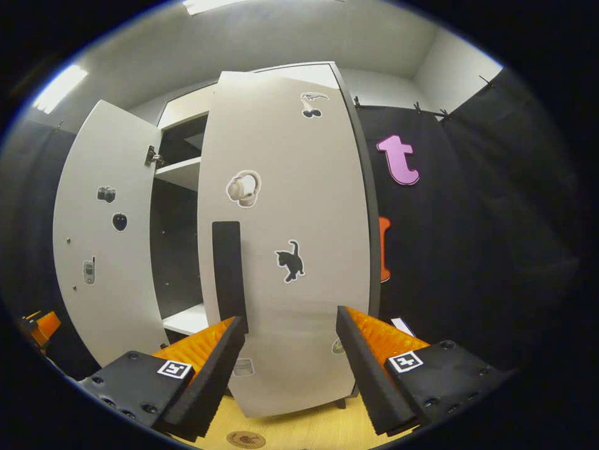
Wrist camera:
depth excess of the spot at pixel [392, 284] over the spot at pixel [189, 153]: 21.1 centimeters
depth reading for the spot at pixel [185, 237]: 58.7 centimeters
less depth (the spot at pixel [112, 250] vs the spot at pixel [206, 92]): the spot at pixel [112, 250]
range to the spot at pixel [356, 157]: 34.3 centimeters
